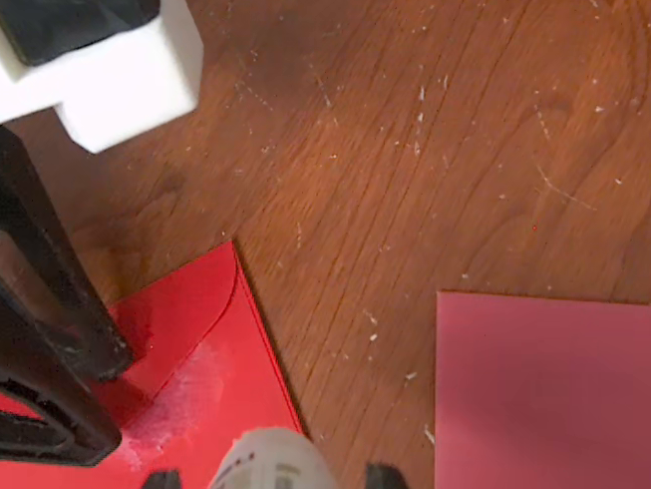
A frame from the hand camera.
In this picture, how far from the camera is the point at (238, 190), in meters? Round it. Answer: About 0.23 metres.
Compute the depth of the point at (453, 241) in camera coordinates. Answer in meters. Round it. Answer: About 0.22 metres.
How far apart are the point at (453, 241) and the point at (414, 379) in real space, point to point, in meters? Round it. Answer: About 0.04 metres.
How far apart are the point at (238, 190) and the point at (386, 209) in real space, point to point, in meters? Round it. Answer: About 0.05 metres.
is the point at (495, 174) closer than 0.29 metres to the camera
(Y/N) Answer: Y.
Would you say the point at (414, 379) sits under 0.3 metres away from the camera? (Y/N) Answer: Y.
Please tell me the depth of the point at (433, 409) as seen from the camera. Answer in meters. Round it. Answer: About 0.21 metres.
Give me the range from the camera to the point at (553, 348). Answer in meters. Round it. Answer: About 0.21 metres.
